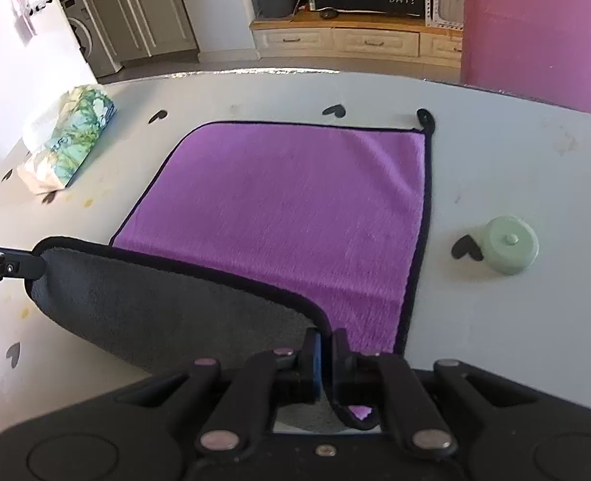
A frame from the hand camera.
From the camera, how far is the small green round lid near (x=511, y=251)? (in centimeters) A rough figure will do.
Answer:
I'd estimate 24 centimeters.
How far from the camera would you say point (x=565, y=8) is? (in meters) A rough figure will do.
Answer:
It's roughly 0.95 meters from the lens.
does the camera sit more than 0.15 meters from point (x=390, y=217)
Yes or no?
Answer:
Yes.
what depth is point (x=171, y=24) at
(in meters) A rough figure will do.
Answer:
It's about 2.05 meters away.
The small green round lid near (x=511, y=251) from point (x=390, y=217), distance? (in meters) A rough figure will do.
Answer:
Looks like 0.10 meters.
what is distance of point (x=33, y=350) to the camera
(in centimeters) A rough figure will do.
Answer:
The depth is 29 centimeters.
